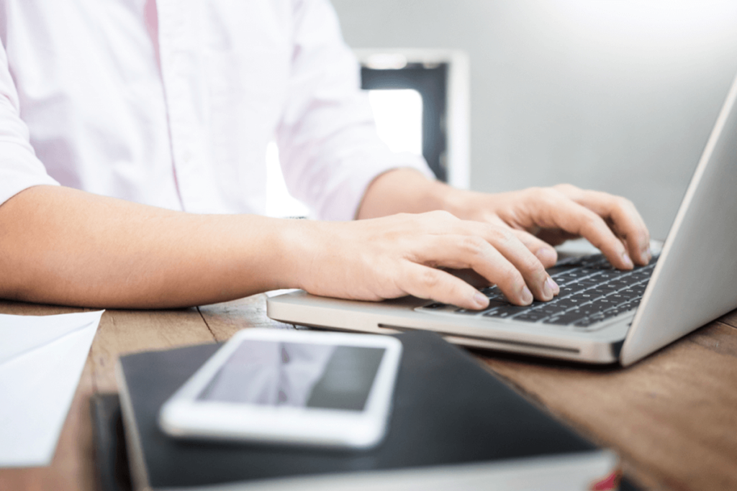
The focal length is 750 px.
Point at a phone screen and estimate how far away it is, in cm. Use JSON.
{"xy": [296, 375], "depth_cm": 27.8}
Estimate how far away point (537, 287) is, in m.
0.405
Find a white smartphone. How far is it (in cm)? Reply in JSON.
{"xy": [288, 390], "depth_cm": 26.5}
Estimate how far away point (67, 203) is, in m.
0.461
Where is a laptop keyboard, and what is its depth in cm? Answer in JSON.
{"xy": [574, 296], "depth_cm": 41.5}
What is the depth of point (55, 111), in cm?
59.9
